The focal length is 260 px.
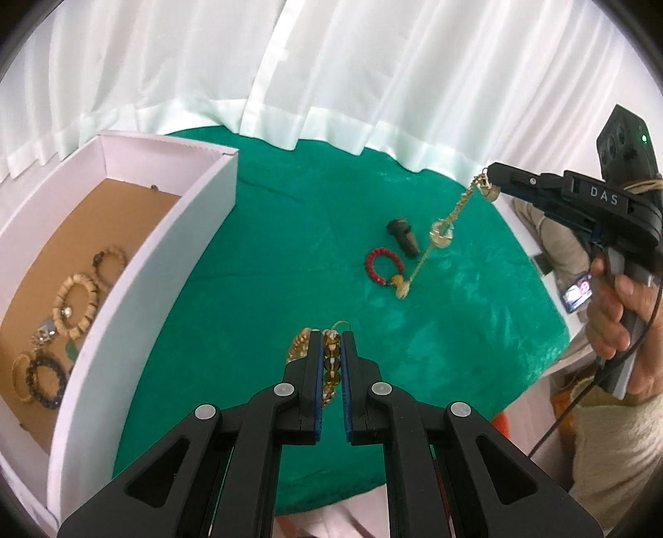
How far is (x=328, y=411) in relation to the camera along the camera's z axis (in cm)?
24.2

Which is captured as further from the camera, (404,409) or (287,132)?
(287,132)

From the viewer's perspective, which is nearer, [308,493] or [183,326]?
[308,493]

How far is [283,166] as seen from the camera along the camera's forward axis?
0.48m

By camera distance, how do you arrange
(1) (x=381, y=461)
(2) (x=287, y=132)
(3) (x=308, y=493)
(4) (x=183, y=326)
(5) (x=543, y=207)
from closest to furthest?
(5) (x=543, y=207) → (3) (x=308, y=493) → (1) (x=381, y=461) → (4) (x=183, y=326) → (2) (x=287, y=132)

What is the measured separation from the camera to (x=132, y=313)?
17.4 cm

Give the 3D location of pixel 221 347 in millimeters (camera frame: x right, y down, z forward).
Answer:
(-117, 79, 253)

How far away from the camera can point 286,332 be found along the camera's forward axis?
0.29 meters

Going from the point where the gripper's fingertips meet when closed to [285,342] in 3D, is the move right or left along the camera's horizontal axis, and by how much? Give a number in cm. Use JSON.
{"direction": "left", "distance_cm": 4.9}

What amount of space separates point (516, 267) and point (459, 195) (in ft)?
0.86

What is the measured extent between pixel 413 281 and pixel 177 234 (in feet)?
1.10

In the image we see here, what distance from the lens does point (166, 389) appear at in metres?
0.21

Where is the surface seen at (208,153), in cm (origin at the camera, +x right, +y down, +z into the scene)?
(-16.6, -16.7, 29.7)

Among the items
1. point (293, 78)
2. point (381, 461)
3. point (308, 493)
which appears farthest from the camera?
point (293, 78)

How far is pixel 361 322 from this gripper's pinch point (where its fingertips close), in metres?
0.20

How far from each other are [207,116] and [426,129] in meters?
0.54

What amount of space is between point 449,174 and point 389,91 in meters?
0.34

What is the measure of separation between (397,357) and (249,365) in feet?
0.59

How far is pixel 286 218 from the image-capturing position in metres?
0.39

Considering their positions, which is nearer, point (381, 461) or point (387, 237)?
point (381, 461)

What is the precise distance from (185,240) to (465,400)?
0.40m

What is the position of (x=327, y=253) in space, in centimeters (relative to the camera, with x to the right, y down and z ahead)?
(-0.2, -3.0, 37.4)

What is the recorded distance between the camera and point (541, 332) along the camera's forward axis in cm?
41.5

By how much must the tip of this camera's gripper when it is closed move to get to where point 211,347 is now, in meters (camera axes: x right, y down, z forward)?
(-0.127, 0.044, 0.119)

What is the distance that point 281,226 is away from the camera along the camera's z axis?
15.04 inches

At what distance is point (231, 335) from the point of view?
0.26 meters

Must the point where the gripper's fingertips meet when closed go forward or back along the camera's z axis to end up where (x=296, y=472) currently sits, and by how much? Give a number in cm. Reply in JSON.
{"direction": "forward", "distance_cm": 6.2}
